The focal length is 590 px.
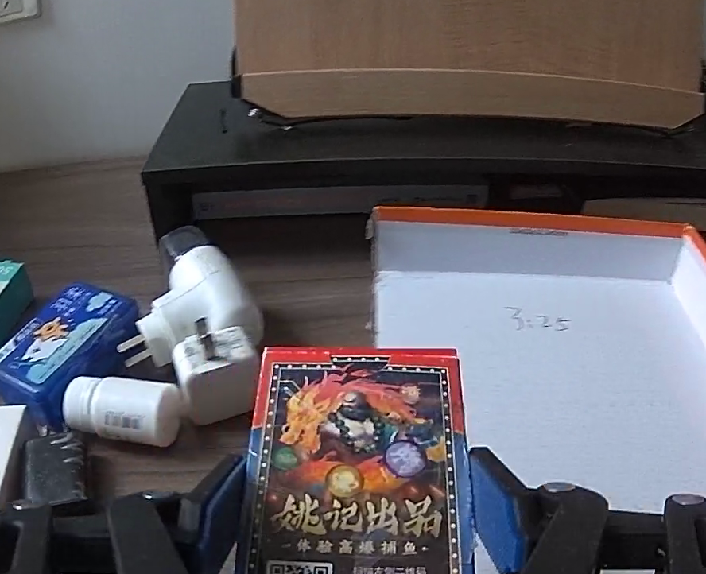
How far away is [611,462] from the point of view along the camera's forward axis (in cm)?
27.5

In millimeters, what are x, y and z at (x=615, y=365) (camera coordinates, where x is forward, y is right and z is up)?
(330, 158, -46)

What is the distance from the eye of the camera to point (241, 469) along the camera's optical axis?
12.7cm

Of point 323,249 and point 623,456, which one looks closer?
point 623,456

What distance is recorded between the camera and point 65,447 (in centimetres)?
25.8

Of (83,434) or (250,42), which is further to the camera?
(250,42)

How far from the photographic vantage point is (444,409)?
0.466 feet

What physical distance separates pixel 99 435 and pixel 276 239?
0.21 metres

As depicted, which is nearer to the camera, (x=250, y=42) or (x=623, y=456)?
(x=623, y=456)

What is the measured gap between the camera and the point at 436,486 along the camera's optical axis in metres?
0.13

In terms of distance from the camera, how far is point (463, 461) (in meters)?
0.13

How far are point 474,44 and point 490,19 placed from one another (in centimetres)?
2.5

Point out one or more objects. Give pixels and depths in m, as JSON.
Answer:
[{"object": "pill bottle", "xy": [119, 410], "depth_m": 0.272}, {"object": "card box", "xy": [354, 481], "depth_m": 0.129}]

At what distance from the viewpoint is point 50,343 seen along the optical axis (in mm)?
303

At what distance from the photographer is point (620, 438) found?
28.6cm

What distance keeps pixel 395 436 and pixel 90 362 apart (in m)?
0.23

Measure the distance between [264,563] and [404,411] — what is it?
0.05 meters

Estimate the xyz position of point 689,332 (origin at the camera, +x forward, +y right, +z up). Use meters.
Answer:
(0.354, 0.227, -0.028)
